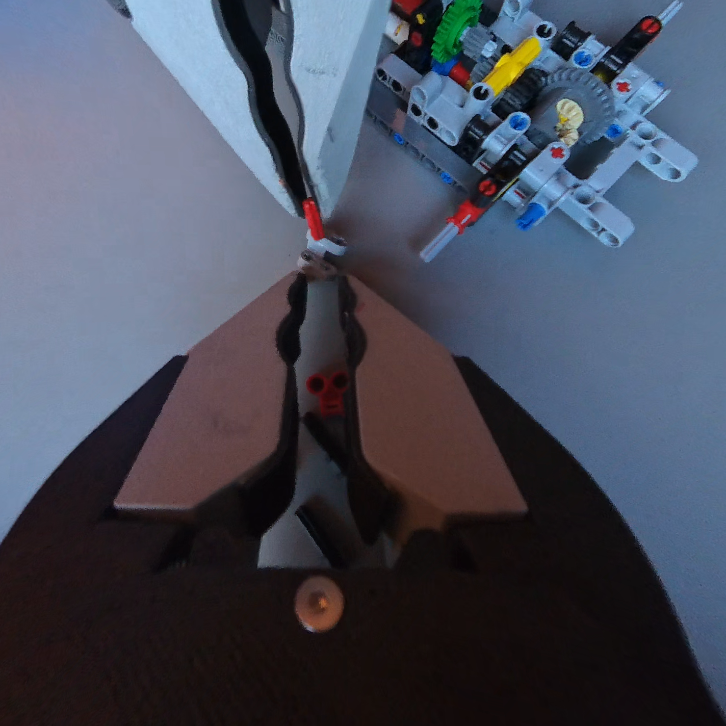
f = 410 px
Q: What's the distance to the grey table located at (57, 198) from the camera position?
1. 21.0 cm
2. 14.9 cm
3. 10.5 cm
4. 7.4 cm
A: 2
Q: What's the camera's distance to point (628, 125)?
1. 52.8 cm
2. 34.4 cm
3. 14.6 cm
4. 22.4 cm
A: 3
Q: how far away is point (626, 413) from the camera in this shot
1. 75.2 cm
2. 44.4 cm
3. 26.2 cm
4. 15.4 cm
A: 4
